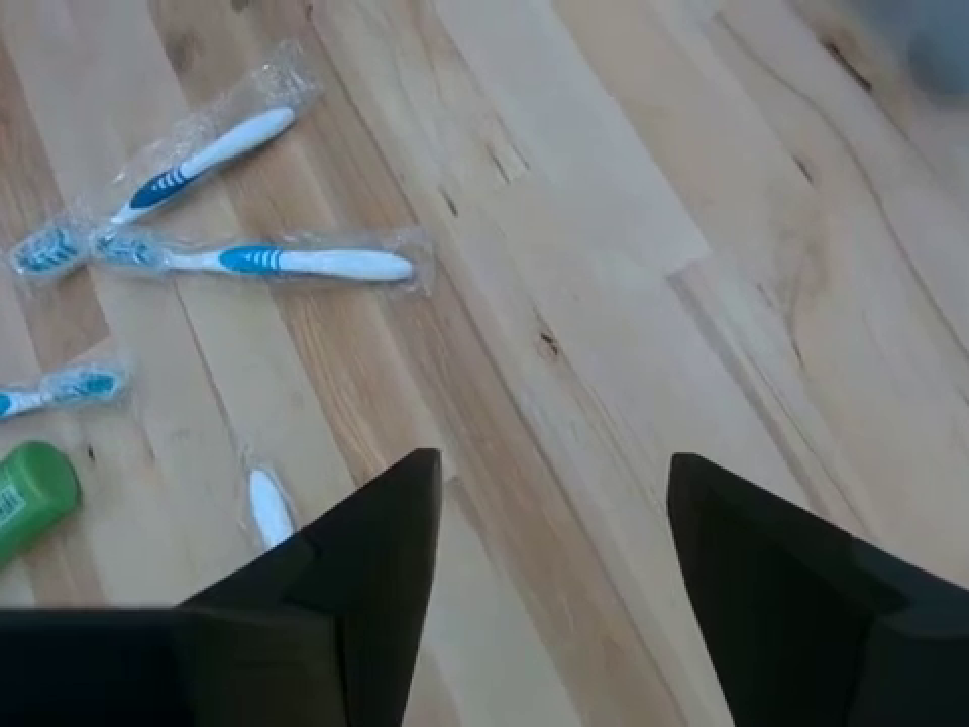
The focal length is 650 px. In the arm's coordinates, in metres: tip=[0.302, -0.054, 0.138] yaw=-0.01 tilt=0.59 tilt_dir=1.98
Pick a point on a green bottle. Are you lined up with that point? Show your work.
Green bottle: pixel (23, 495)
Spot straight below the gripper: (623, 482)
Error right in the image ≈ -0.268 m
Error up in the image ≈ -0.007 m
Image right, in the arm's axes = (cos(yaw), sin(yaw)) = (cos(-0.01), sin(-0.01)) = (1.000, -0.010)
Image up, in the arm's axes = (-sin(yaw), cos(yaw)) = (0.010, 1.000)
Move = error right × image right + error up × image up = -0.268 × (1.000, -0.010) + (-0.007) × (0.010, 1.000) = (-0.268, -0.004) m
New position = tip + move = (0.302, -0.054) + (-0.268, -0.004) = (0.034, -0.058) m
Distance to move = √((-0.268)² + (-0.004)²) = 0.268 m
Lined up (within 0.02 m)? 0.268 ≥ 0.02, so no
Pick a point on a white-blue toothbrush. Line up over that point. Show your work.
White-blue toothbrush: pixel (51, 253)
Spot straight below the gripper: (623, 482)
Error right in the image ≈ -0.275 m
Error up in the image ≈ 0.111 m
Image right, in the arm's axes = (cos(yaw), sin(yaw)) = (cos(-0.01), sin(-0.01)) = (1.000, -0.010)
Image up, in the arm's axes = (-sin(yaw), cos(yaw)) = (0.010, 1.000)
Move = error right × image right + error up × image up = -0.275 × (1.000, -0.010) + 0.111 × (0.010, 1.000) = (-0.274, 0.114) m
New position = tip + move = (0.302, -0.054) + (-0.274, 0.114) = (0.028, 0.060) m
Distance to move = √((-0.274)² + 0.114²) = 0.297 m
Lined up to begin with (within 0.02 m)? 0.297 ≥ 0.02, so no
